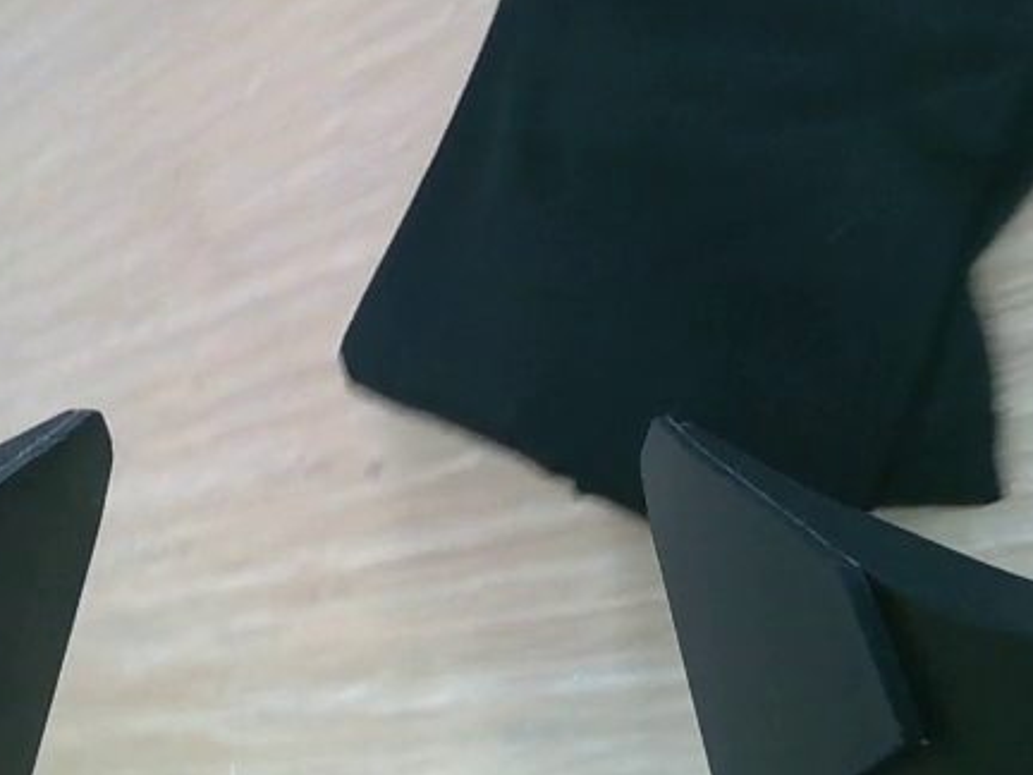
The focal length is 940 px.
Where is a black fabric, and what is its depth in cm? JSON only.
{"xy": [799, 34], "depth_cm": 26.1}
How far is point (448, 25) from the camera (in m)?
0.358
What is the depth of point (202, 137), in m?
0.426
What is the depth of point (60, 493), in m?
0.128
